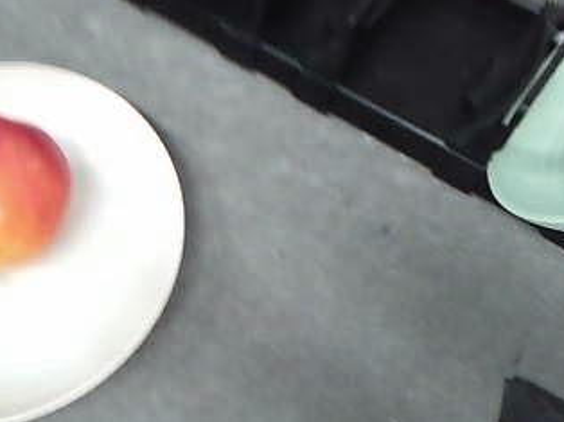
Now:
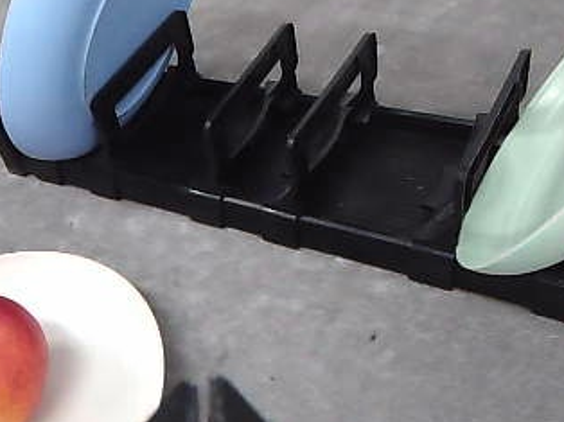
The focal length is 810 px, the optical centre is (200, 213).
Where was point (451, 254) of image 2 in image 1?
[482, 167]
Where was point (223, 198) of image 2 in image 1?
[262, 46]
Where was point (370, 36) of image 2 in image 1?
out of view
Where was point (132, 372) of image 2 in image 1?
[147, 222]
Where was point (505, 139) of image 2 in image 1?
out of view
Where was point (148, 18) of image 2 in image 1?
out of view
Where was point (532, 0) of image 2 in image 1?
out of view
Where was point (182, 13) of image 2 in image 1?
out of view
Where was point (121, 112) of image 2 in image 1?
out of view
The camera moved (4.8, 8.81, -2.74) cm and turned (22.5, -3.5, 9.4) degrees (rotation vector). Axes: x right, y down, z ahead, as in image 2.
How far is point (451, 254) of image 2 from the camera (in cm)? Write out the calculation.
In image 1: (482, 167)
Lens distortion: small
Without the rotation = (482, 167) rotated by (-22.5, 3.5, -9.4) degrees = (569, 442)
Parallax in y = 442 - 254 = 188 px
Pixels from centre = 442 - 213 = 229 px
Depth = (focal length * move down - pixels from centre * move ahead) / parallax = (810 * 8.81 - 229 * (-2.74)) / 188 = (7136.1 - (-627.46)) / 188 = 7763.56 / 188 = 41.3 cm
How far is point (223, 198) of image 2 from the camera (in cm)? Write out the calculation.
In image 1: (262, 46)
Lens distortion: small
Without the rotation = (262, 46) rotated by (-22.5, 3.5, -9.4) degrees = (310, 355)
Parallax in y = 355 - 198 = 157 px
Pixels from centre = 355 - 213 = 142 px
Depth = (focal length * move down - pixels from centre * move ahead) / parallax = (810 * 8.81 - 142 * (-2.74)) / 157 = (7136.1 - (-389.08)) / 157 = 7525.18 / 157 = 47.9 cm
